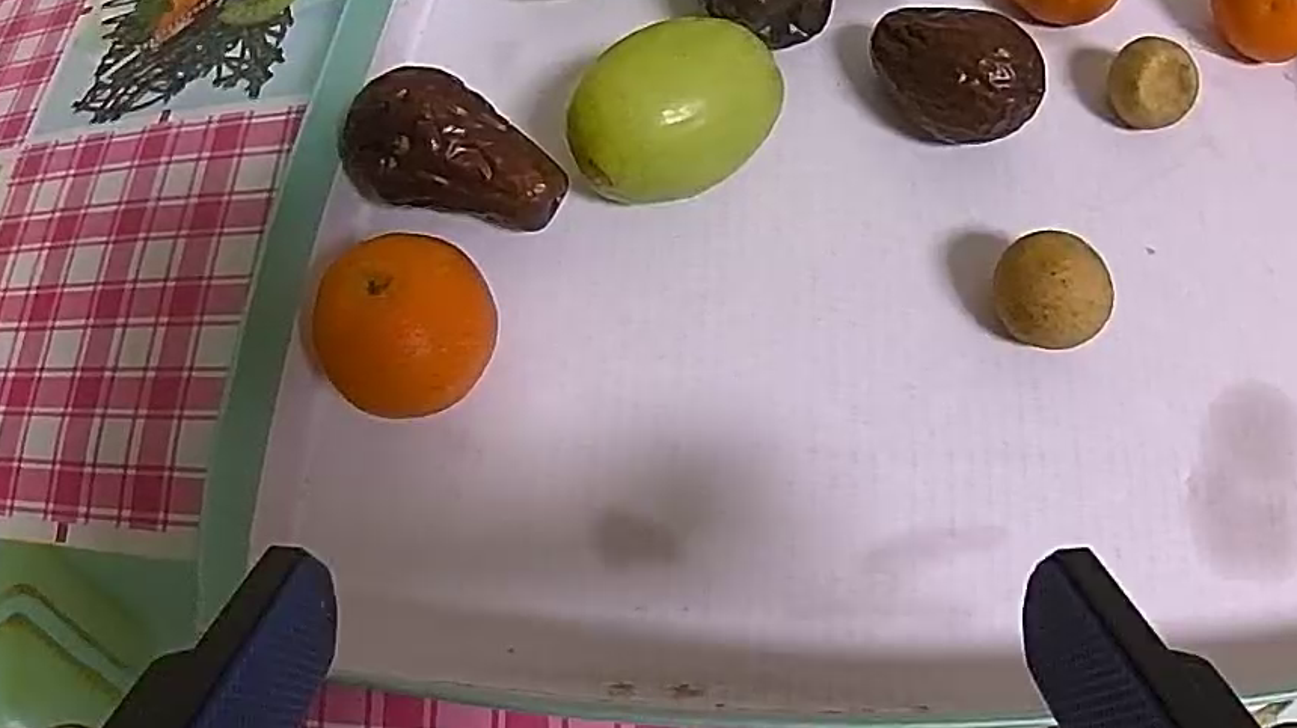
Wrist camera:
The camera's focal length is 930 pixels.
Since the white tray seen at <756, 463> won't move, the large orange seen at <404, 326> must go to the right in the image to meet it.
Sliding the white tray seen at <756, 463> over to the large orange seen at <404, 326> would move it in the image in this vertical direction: up.
